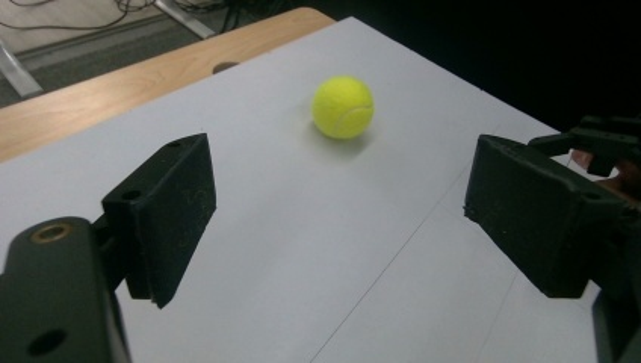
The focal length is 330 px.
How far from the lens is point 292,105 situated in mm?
391

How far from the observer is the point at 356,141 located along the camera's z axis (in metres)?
0.371

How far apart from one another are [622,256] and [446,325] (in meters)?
0.221

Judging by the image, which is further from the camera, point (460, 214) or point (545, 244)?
point (460, 214)

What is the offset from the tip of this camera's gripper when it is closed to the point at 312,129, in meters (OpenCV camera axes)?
(-0.014, -0.054, 0.263)

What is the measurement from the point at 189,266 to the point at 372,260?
0.148 meters

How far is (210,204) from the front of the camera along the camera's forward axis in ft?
0.328

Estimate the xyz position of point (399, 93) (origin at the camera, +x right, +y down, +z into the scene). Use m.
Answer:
(0.109, -0.122, 0.451)

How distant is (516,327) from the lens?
266 mm

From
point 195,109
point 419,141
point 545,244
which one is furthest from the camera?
point 419,141

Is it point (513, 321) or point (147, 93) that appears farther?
point (147, 93)

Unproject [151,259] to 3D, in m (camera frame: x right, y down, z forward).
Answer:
(-0.037, 0.017, 0.072)

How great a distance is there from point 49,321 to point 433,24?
115.5cm

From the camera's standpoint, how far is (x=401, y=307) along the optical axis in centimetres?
25.9

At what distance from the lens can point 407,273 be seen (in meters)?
0.280

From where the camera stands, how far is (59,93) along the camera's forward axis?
372 mm

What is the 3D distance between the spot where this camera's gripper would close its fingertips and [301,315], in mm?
170

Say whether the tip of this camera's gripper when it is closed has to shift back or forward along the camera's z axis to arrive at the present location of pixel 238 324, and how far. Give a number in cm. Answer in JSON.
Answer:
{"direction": "forward", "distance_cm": 12.2}

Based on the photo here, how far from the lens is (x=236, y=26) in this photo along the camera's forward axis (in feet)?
5.861

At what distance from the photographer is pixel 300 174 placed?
32.5cm

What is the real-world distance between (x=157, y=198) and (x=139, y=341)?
0.190m

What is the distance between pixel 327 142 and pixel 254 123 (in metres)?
0.082

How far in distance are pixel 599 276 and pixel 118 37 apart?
1.961 metres

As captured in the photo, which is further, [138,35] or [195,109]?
[138,35]

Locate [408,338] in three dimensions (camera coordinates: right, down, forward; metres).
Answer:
(0.067, 0.118, 0.245)

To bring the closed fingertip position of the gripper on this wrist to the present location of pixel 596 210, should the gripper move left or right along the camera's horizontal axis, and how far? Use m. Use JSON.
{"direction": "right", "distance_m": 0.051}

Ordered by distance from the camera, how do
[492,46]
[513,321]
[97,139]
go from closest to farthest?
[513,321]
[97,139]
[492,46]
